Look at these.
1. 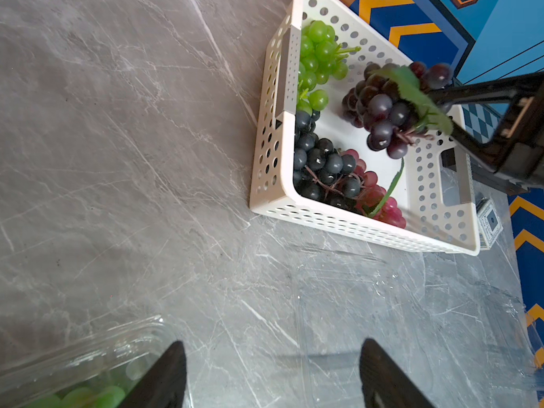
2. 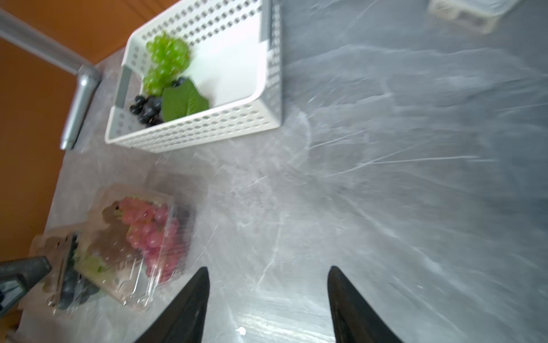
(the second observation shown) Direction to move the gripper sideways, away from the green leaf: right.
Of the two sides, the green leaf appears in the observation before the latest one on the right.
